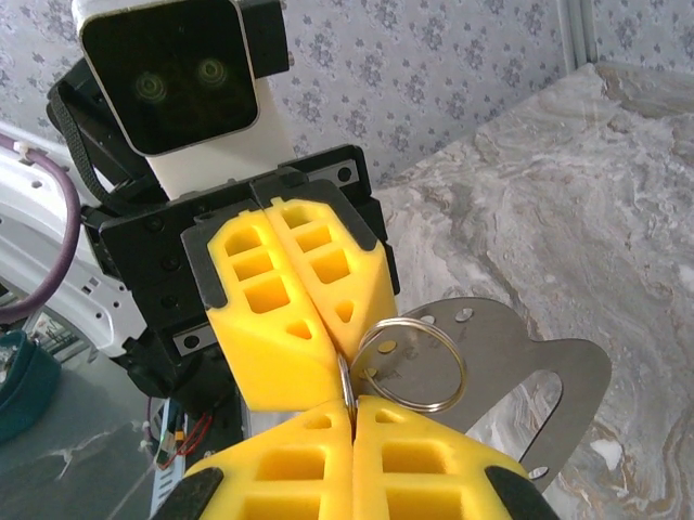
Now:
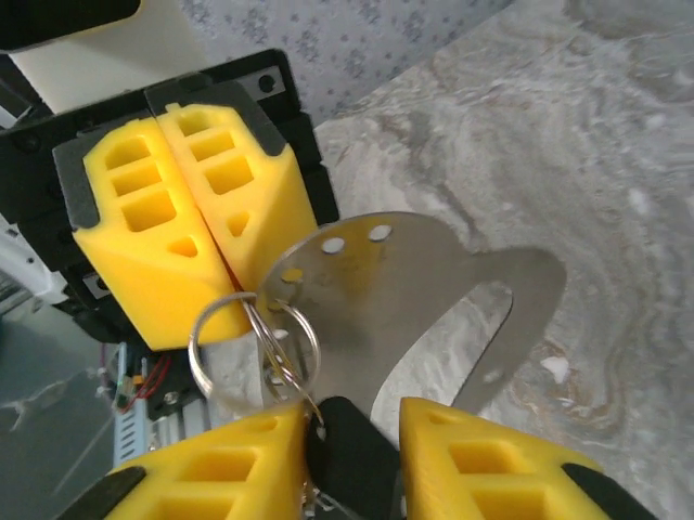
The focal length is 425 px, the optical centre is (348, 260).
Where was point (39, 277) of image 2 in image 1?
[104, 331]
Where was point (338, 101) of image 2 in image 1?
[383, 172]
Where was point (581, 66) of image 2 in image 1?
[622, 143]
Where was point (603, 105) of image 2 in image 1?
[647, 181]
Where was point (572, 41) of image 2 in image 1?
[611, 119]
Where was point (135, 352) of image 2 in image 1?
[178, 408]
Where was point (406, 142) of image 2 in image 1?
[448, 213]
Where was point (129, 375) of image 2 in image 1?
[171, 431]
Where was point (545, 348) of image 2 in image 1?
[595, 429]
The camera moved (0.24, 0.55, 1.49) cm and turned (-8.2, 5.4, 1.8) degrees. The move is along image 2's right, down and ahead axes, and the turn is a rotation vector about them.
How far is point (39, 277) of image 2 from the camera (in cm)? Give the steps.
Same point in image 1: (104, 331)
Lens distortion: small
Without the rotation = (104, 331) rotated by (8.2, -5.4, -1.8) degrees = (53, 281)
Parallax in x = 53 − 39 = 14 px
Pixels from centre = 53 − 348 = -295 px
Depth = (focal length × move right − pixels from centre × move ahead) / parallax = (425 × 0.24 − (-295) × 1.49) / 14 = (102 − (-439.55)) / 14 = 541.55 / 14 = 38.7 cm
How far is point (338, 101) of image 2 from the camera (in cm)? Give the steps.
Same point in image 1: (383, 172)
Lens distortion: small
Without the rotation = (383, 172) rotated by (8.2, -5.4, -1.8) degrees = (340, 106)
Parallax in y = 106 − 101 = 5 px, too small to triangulate
Depth ≈ 74.2 cm
